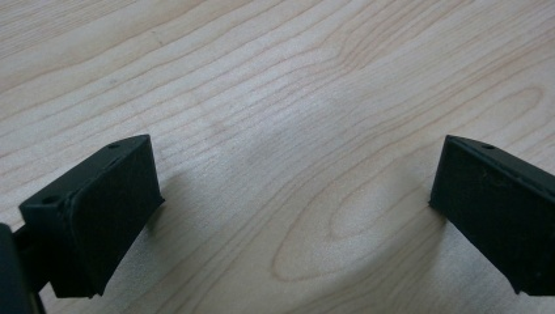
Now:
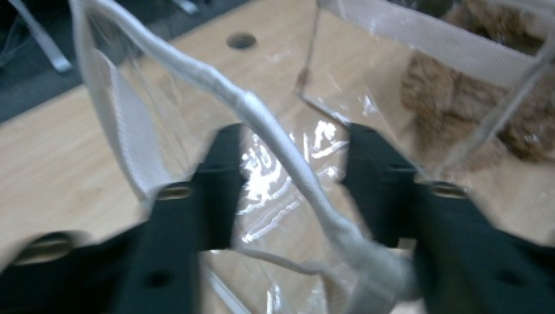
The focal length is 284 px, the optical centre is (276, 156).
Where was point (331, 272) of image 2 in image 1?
out of view
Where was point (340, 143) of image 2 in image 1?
out of view
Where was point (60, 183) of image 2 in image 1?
out of view
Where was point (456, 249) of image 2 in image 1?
on the gripper
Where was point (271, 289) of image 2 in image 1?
out of view
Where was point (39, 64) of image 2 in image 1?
out of view
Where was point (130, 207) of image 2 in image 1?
out of view
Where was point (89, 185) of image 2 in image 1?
out of view
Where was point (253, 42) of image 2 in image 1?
out of view
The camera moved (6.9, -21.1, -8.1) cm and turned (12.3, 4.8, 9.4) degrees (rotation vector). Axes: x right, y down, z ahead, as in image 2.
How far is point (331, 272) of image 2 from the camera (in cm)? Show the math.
In image 1: out of view, so can't triangulate
Depth ≈ 26.4 cm
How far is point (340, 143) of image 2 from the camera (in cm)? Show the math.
In image 1: out of view, so can't triangulate
Depth ≈ 35.2 cm
